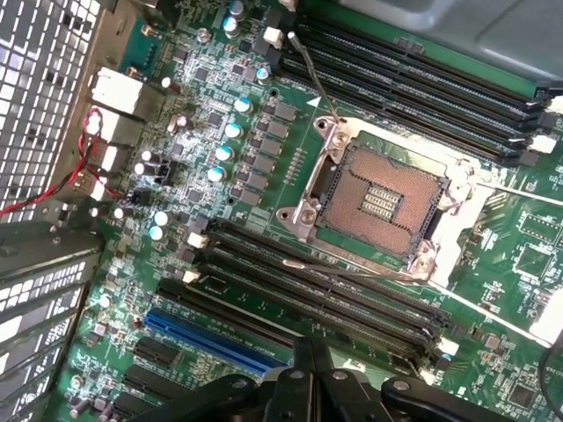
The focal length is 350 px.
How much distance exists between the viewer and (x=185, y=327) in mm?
206

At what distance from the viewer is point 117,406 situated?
0.693ft

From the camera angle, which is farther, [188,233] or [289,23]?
[188,233]

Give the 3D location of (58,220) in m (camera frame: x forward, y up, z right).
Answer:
(0.186, -0.003, -0.121)

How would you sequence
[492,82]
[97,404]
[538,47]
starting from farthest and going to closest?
[97,404] > [492,82] > [538,47]

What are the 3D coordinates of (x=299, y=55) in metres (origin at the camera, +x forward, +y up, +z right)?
(0.190, 0.088, 0.010)

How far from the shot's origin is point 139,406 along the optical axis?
214 millimetres

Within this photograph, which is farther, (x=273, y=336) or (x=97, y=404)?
(x=97, y=404)

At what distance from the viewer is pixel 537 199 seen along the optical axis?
0.191 m

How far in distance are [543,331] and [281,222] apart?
0.439 feet

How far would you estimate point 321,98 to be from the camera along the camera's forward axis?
196 millimetres

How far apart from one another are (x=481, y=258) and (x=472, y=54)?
0.367ft

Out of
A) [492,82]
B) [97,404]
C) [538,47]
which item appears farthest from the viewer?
[97,404]

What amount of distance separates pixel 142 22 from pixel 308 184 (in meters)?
0.130

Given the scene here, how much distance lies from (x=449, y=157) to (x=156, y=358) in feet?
0.678

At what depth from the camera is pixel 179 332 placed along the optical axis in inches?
8.02

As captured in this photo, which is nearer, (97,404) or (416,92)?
(416,92)

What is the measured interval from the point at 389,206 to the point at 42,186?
0.184 meters

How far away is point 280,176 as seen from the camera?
201 mm

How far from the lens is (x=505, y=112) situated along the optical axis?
18.4 cm

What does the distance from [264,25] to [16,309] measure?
0.192 metres

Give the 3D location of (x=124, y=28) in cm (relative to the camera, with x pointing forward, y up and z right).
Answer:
(18.1, 9.9, -8.3)

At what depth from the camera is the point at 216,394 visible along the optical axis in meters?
0.094
